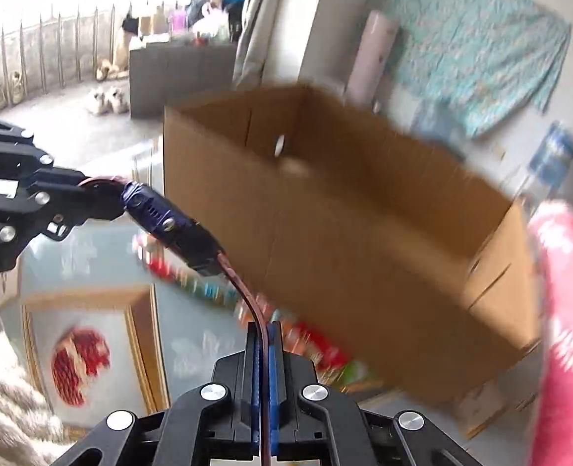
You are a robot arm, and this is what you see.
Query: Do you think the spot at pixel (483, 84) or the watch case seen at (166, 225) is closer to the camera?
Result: the watch case seen at (166, 225)
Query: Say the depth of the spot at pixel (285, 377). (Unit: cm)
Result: 8.2 centimeters
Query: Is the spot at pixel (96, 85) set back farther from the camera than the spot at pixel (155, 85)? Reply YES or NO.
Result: YES
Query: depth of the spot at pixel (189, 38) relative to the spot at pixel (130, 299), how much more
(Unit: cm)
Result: 108.6 centimeters
